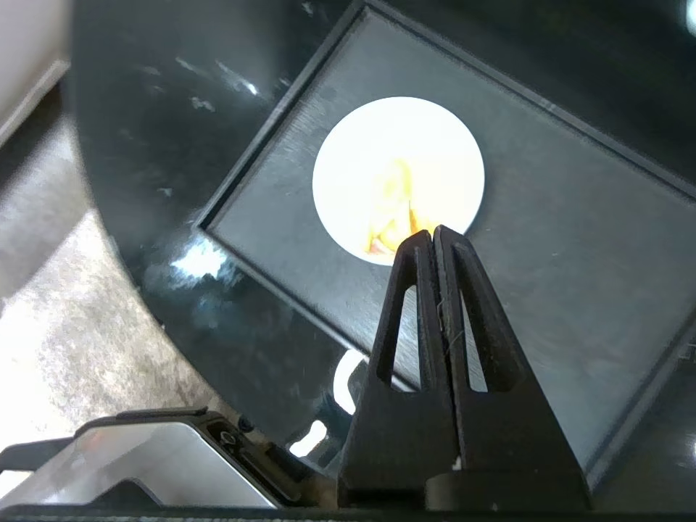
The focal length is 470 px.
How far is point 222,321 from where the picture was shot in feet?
1.266

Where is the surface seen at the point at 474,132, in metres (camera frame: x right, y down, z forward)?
(0.100, -0.101, 0.359)

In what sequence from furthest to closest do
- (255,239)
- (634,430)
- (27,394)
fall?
(27,394)
(255,239)
(634,430)

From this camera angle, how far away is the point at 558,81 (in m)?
0.359

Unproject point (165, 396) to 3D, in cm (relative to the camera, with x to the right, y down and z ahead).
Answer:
(-38.1, 28.7, 102.3)

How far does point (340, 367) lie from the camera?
36.0cm

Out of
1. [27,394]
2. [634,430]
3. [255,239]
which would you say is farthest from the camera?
[27,394]

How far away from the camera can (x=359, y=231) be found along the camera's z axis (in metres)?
0.349

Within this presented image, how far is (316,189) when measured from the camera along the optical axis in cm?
35.1

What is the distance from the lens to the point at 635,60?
350 millimetres

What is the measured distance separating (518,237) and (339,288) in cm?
14.2

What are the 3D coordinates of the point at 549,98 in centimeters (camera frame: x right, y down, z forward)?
(15.9, -12.9, 35.6)

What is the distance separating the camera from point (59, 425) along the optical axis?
97.8cm

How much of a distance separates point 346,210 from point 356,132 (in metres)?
0.058

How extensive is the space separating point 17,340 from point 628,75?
114.9cm

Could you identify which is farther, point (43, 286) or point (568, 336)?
point (43, 286)

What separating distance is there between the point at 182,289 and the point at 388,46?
0.863ft

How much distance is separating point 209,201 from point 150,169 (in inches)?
2.71

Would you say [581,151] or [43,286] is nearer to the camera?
[581,151]

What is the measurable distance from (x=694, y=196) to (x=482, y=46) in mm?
202

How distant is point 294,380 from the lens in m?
0.366

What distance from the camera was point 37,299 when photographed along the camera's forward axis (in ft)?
3.320

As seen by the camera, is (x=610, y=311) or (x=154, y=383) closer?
(x=610, y=311)
